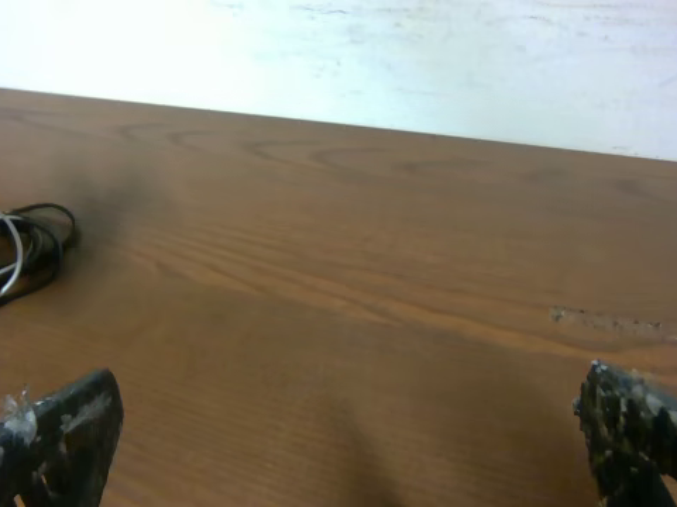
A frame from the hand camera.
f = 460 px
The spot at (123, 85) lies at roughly 70 cm from the camera.
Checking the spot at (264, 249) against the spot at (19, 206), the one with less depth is the spot at (264, 249).
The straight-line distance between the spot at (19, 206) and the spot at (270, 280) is 29 cm.
